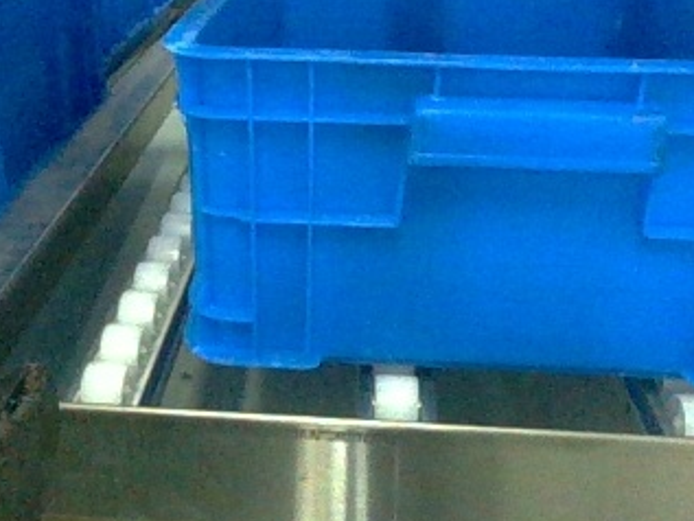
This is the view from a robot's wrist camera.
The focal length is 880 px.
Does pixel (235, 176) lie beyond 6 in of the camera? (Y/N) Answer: Y.
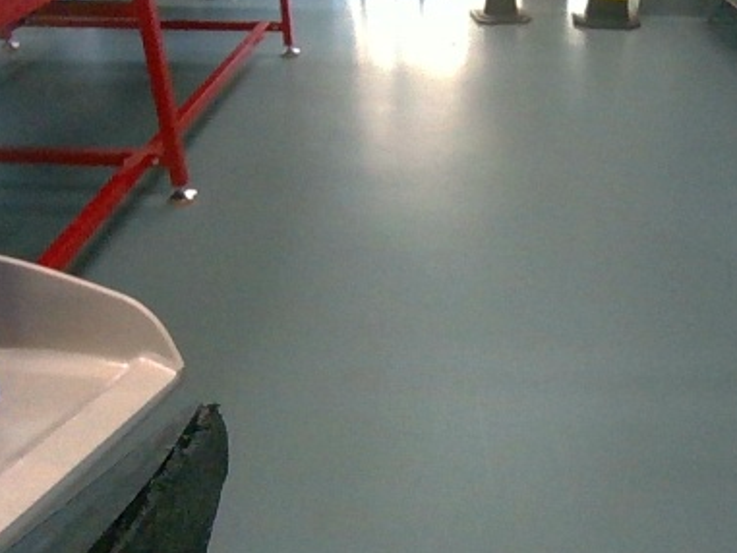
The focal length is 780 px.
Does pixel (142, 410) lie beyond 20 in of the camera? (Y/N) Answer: N.
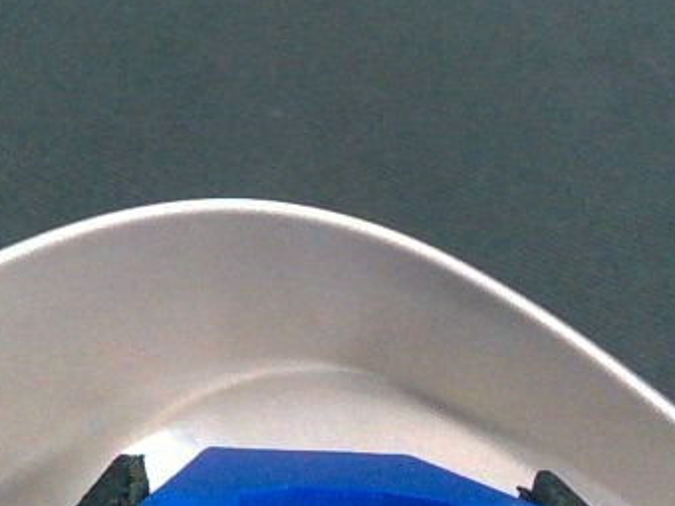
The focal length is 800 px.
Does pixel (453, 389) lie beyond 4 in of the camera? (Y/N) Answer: Y.
